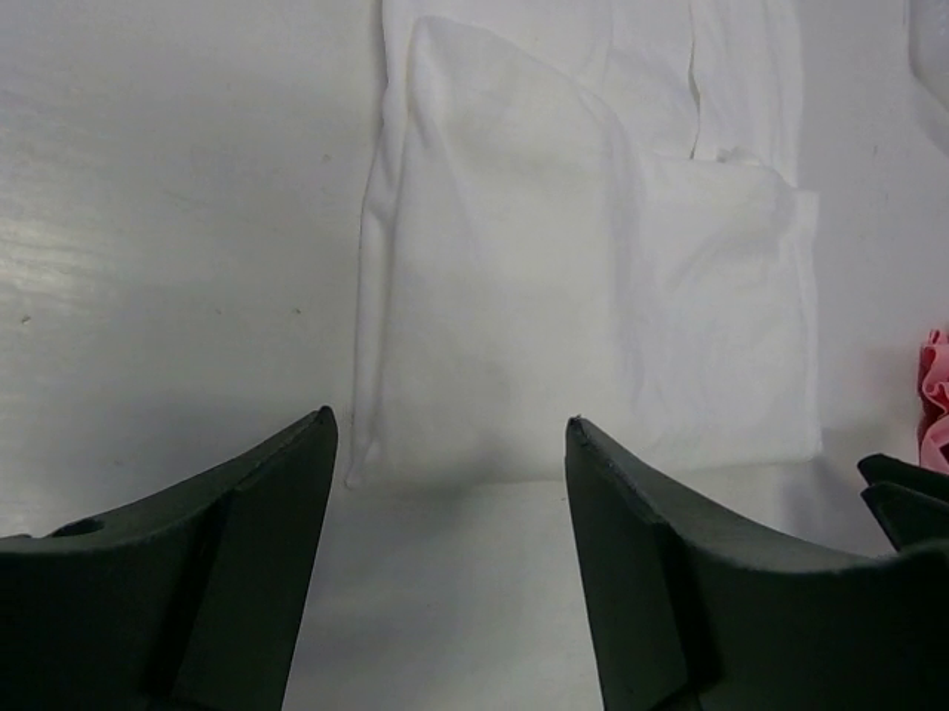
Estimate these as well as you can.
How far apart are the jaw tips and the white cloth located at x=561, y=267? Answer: roughly 3.4 in
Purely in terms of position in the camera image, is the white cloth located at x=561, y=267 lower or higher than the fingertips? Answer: higher
